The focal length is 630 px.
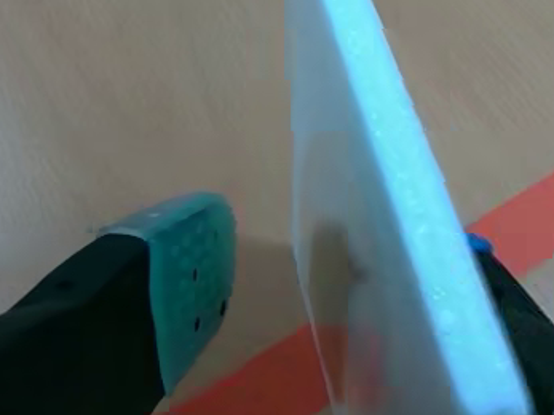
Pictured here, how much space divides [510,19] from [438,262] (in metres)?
0.170

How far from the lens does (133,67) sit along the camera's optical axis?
19.9 cm

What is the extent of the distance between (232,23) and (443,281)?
162mm

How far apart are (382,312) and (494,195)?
0.367 feet

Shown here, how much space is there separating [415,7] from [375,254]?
15.4 centimetres

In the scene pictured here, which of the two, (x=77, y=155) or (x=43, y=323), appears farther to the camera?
(x=77, y=155)

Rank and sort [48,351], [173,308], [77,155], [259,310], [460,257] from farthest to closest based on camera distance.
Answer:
[77,155]
[259,310]
[173,308]
[48,351]
[460,257]

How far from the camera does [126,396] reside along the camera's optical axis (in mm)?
106

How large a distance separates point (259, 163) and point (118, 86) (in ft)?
0.165

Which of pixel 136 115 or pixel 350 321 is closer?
pixel 350 321

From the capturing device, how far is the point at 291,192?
18.0 cm

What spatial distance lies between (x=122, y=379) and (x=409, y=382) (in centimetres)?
5.1

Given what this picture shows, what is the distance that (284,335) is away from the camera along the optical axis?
16.3cm

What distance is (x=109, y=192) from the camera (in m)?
0.182

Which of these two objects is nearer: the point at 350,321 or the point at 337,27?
the point at 337,27

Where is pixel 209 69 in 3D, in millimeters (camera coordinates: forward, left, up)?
(198, 20, 43)

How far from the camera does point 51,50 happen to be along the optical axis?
7.98 inches

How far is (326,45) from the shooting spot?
81 millimetres

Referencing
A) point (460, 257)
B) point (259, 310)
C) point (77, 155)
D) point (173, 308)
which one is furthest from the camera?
point (77, 155)

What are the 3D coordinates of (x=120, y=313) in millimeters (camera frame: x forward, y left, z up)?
(99, 24, -16)

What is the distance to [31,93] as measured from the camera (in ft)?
0.643

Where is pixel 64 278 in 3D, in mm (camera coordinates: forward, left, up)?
(96, 31, -10)

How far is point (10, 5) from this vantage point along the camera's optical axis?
0.690 feet
